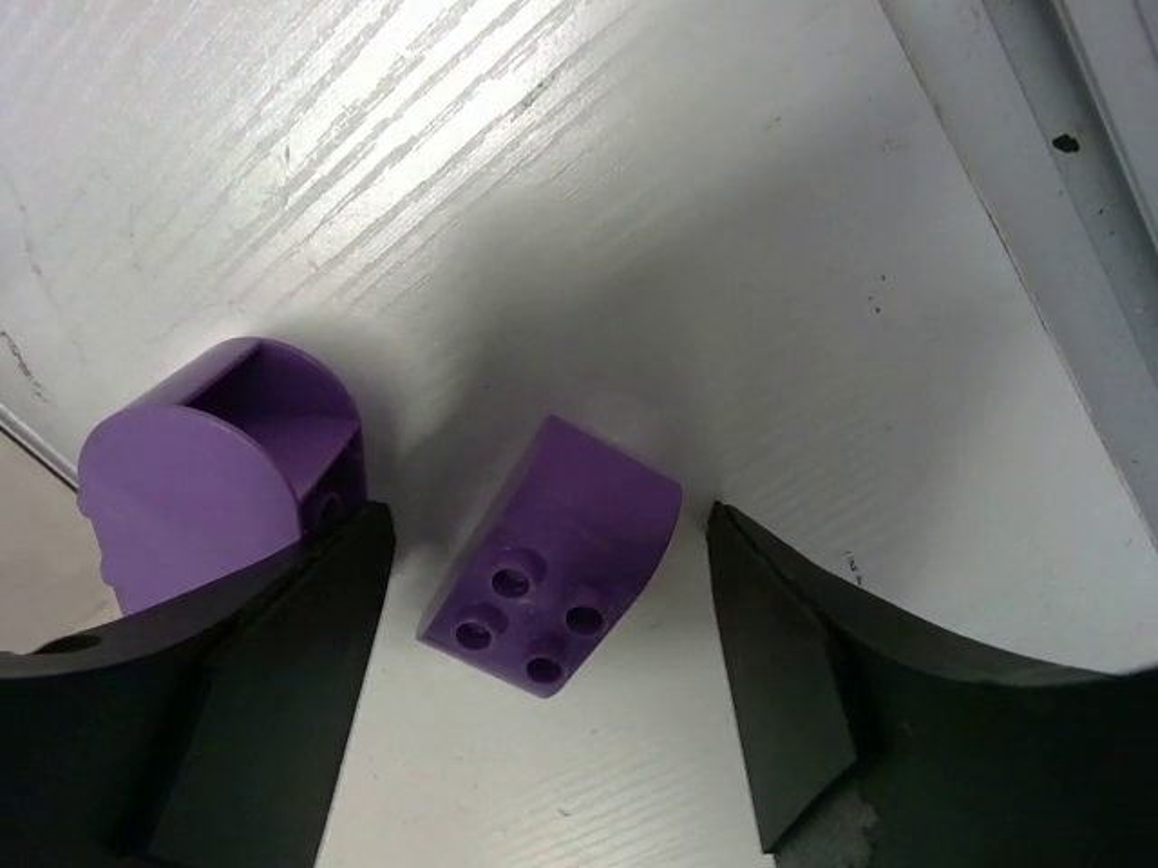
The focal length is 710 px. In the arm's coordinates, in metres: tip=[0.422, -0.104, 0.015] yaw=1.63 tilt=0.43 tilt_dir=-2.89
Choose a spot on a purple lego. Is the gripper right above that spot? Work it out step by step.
Purple lego: pixel (572, 541)
Going straight down, the gripper lands at: (549, 523)
Offset right in the image ≈ 0.006 m
Offset up in the image ≈ 0.006 m (as if seen from straight overhead; perspective puts the point's pixel below the landing spot)
Image right, in the arm's axes = (cos(yaw), sin(yaw)) = (cos(1.63), sin(1.63)) = (-0.059, 0.998)
Image up, in the arm's axes = (-sin(yaw), cos(yaw)) = (-0.998, -0.059)
Move = offset right · image right + offset up · image up = 0.006 · (-0.059, 0.998) + 0.006 · (-0.998, -0.059) = (-0.006, 0.006) m
Goal = tip + move = (0.422, -0.104) + (-0.006, 0.006) = (0.416, -0.098) m
Distance to move = √((-0.006)² + 0.006²) = 0.008 m
Lined up (within 0.02 m)? 0.008 < 0.02, so yes
